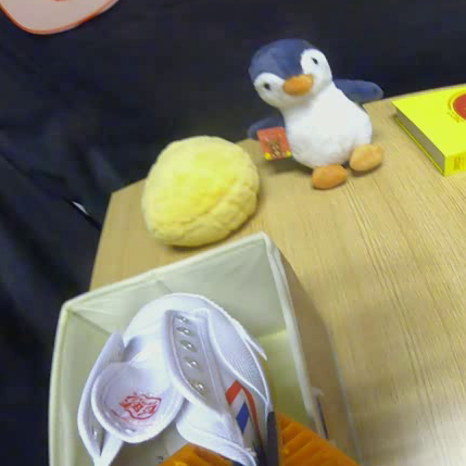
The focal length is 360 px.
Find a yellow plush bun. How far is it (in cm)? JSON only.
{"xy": [200, 190], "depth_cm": 40.5}
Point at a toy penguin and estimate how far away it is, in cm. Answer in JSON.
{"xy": [317, 114], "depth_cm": 39.7}
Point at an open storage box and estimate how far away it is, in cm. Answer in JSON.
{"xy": [243, 282], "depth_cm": 27.4}
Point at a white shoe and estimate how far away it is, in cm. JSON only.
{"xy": [177, 375], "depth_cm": 12.9}
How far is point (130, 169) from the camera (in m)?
0.834
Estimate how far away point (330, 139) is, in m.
0.412
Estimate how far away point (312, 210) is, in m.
0.455
